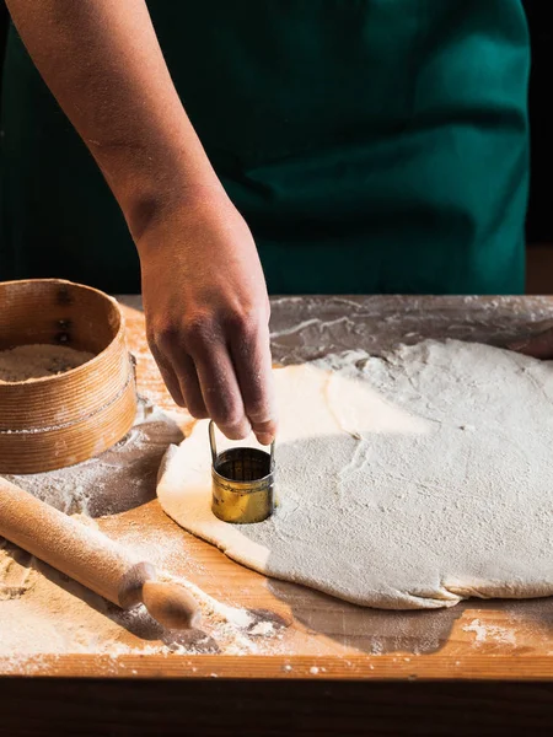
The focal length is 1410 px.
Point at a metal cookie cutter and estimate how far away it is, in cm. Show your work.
Location: (242, 483)
Edges: (211, 421), (251, 522)
Apparent size = √((251 − 211)² + (522 − 421)²) = 109 px
Real size ≈ 7.2 cm
Distance from the camera = focal length × real size ÷ apparent size = 1410 × 7.2 ÷ 109 = 93.1 cm
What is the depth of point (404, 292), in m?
1.297
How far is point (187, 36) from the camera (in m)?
1.165
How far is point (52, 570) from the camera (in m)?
0.904
